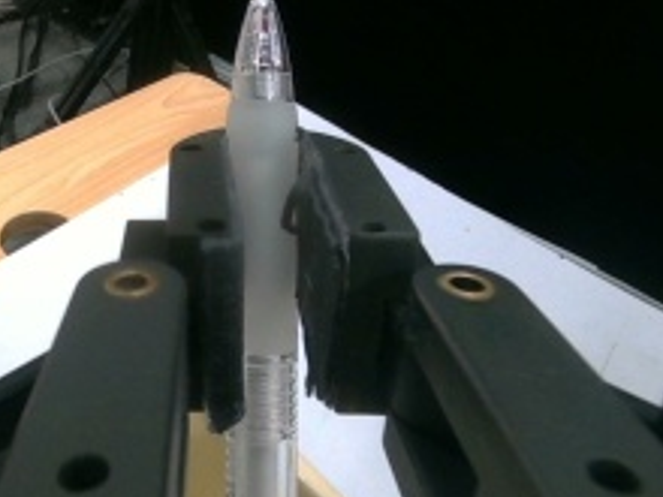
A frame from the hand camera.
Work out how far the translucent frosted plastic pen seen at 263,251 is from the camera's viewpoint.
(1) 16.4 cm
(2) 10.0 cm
2
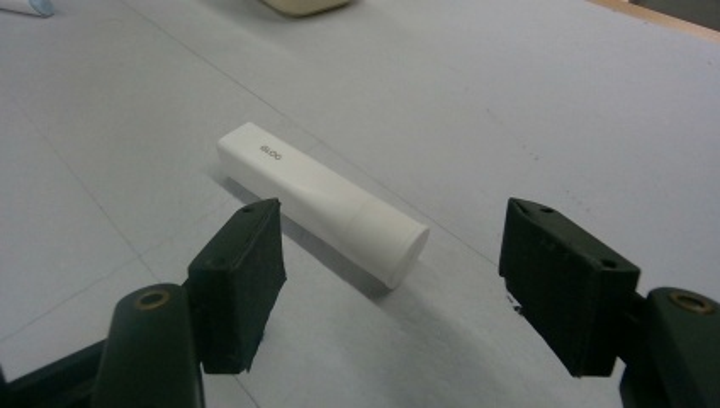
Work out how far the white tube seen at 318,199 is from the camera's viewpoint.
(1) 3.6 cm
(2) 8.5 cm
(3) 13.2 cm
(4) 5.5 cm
3
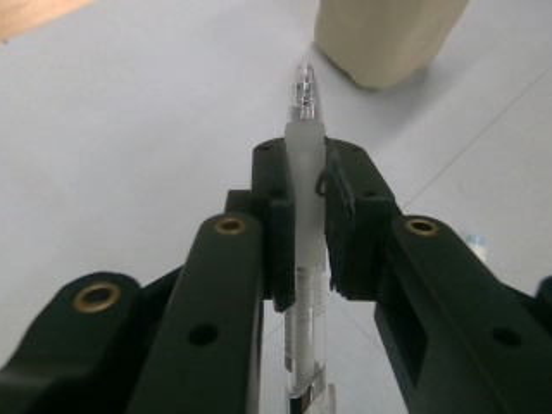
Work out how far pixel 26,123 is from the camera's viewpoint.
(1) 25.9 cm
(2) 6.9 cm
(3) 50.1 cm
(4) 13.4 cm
1
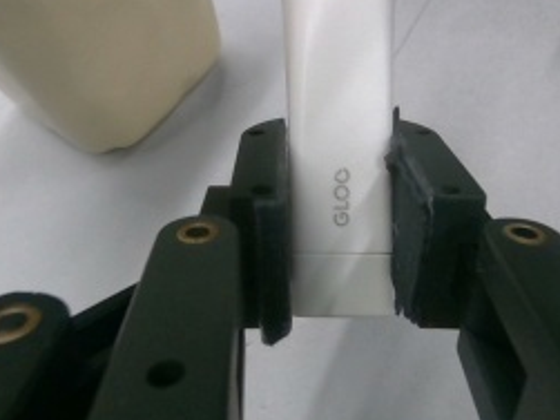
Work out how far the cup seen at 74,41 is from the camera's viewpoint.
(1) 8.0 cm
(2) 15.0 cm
2
